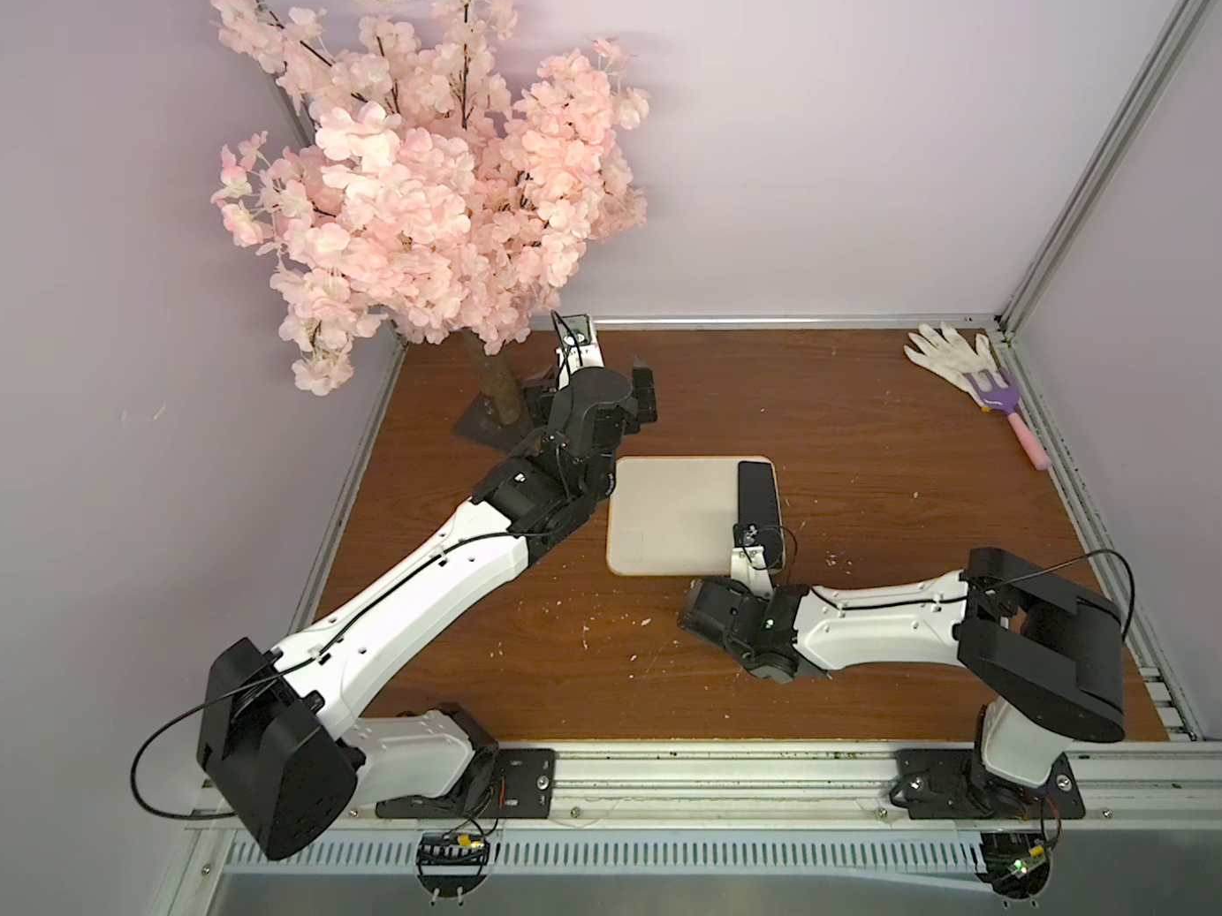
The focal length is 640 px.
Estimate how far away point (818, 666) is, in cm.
61.0
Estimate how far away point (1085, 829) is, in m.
0.718
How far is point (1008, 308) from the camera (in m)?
1.244
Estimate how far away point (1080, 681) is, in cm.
45.0
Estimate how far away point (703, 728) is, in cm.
79.3
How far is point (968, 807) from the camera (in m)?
0.729
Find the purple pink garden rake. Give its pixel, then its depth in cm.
(1004, 396), 111.1 cm
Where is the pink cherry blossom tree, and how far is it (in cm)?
(426, 169), 55.8 cm
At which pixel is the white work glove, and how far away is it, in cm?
(944, 355), 117.9 cm
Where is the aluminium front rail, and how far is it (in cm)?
(603, 783), 76.7 cm
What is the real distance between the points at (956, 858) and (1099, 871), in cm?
15.4
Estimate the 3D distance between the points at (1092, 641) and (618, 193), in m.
0.733
